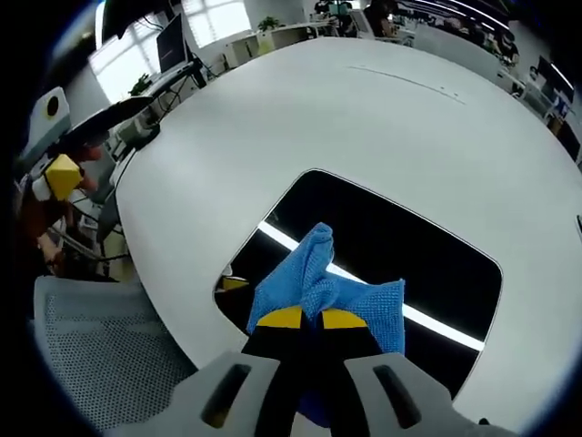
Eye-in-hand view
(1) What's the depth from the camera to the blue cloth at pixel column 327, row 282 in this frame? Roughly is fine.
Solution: 102 millimeters
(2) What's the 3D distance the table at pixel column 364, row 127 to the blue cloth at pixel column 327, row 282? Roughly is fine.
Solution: 205 millimeters
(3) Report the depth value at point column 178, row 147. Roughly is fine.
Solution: 291 millimeters
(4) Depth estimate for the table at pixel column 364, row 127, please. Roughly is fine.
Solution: 218 millimeters
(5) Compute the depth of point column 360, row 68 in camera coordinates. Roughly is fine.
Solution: 347 millimeters
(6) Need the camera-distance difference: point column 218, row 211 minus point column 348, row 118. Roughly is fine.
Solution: -41 millimeters
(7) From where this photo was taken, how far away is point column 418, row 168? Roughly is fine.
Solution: 174 millimeters
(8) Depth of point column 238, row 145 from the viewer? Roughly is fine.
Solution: 243 millimeters
